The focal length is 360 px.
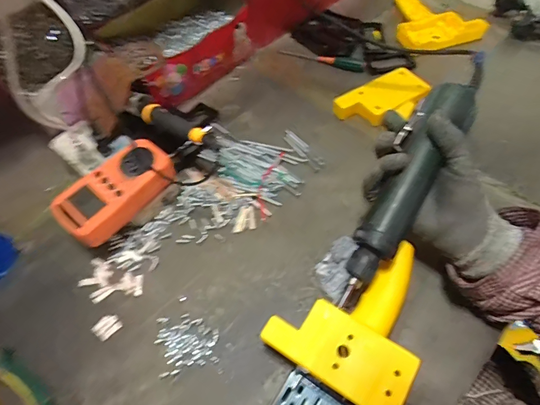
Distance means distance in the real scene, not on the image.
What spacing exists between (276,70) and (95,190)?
0.328 meters

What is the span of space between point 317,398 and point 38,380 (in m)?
0.272

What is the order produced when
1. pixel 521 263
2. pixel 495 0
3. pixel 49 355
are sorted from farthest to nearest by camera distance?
pixel 495 0
pixel 49 355
pixel 521 263

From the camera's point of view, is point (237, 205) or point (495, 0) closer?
point (237, 205)

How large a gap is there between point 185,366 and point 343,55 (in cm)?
49.8

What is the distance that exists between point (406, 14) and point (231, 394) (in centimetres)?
63.5

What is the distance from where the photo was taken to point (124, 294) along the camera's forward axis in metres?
0.392

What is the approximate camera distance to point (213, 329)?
0.367 meters

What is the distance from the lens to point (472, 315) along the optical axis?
35.6 cm

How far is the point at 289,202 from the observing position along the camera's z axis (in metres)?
0.445

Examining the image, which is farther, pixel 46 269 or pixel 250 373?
pixel 46 269

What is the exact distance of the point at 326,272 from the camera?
0.390 m

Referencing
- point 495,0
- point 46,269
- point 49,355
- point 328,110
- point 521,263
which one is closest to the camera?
point 521,263

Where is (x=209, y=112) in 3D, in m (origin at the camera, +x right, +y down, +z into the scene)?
(-0.089, -0.132, 0.527)

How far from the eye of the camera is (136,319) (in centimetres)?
37.8

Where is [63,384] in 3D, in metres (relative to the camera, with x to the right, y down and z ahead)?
(-0.202, 0.178, 0.350)

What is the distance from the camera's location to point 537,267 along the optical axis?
31.1 cm

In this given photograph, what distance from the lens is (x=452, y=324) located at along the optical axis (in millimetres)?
349

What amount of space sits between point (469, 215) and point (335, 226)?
0.482 feet

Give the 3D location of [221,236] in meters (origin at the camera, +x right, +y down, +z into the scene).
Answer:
(-0.058, 0.040, 0.425)

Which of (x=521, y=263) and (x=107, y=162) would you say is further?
(x=107, y=162)

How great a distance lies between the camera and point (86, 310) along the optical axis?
1.268 ft

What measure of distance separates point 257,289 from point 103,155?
0.883ft
